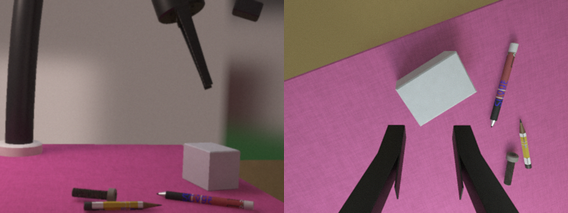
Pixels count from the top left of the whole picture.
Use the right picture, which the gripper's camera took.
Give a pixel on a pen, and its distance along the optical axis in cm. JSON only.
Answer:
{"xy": [503, 82], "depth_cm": 26.3}

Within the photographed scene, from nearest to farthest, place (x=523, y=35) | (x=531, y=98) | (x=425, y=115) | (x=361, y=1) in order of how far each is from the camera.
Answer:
1. (x=425, y=115)
2. (x=523, y=35)
3. (x=531, y=98)
4. (x=361, y=1)

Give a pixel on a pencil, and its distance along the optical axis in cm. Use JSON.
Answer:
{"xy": [525, 146], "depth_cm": 29.9}

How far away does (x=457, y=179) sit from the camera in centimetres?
9.7

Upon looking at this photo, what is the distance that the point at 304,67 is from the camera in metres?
1.030

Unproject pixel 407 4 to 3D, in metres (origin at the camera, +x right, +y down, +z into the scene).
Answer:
(-0.100, -0.549, 1.010)

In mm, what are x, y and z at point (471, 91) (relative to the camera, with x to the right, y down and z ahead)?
(51, -17, 211)

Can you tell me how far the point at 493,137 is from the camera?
0.298 meters

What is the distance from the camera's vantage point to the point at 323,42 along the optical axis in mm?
1008

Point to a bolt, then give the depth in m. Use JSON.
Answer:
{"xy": [510, 167], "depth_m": 0.301}

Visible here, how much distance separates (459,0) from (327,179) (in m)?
1.079

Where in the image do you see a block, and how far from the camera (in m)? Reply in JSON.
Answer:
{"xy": [435, 86], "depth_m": 0.204}

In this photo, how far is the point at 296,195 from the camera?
28.1 centimetres

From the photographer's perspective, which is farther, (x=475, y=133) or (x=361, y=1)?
(x=361, y=1)

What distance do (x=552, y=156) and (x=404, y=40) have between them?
1.014 ft

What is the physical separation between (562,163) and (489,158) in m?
0.139

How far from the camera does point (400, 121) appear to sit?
270 mm

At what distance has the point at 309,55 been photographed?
101.8cm

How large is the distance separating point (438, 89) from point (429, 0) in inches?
38.79

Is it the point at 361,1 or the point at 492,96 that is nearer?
the point at 492,96

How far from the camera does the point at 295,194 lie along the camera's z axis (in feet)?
0.921
